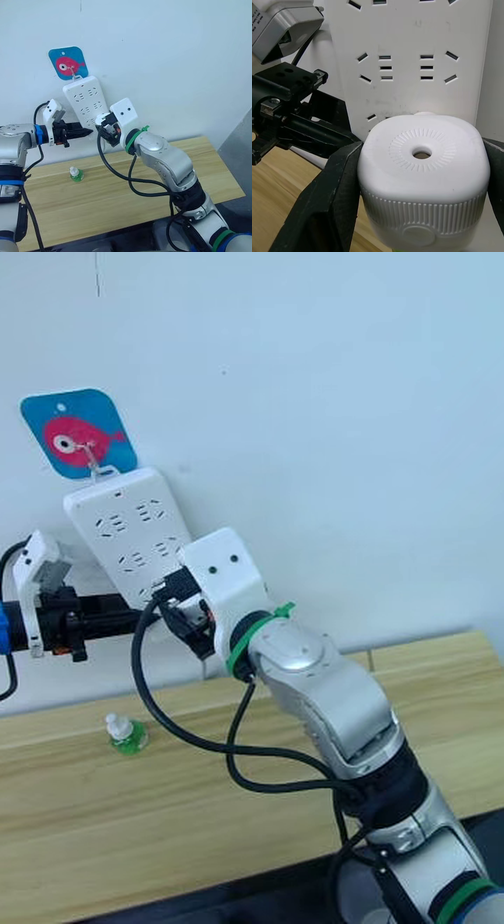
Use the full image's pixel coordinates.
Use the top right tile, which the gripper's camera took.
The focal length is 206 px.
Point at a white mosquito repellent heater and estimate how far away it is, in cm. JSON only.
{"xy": [419, 194], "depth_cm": 7.1}
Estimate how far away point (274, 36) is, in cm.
10.5
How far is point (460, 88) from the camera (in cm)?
10.7
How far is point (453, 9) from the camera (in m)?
0.087
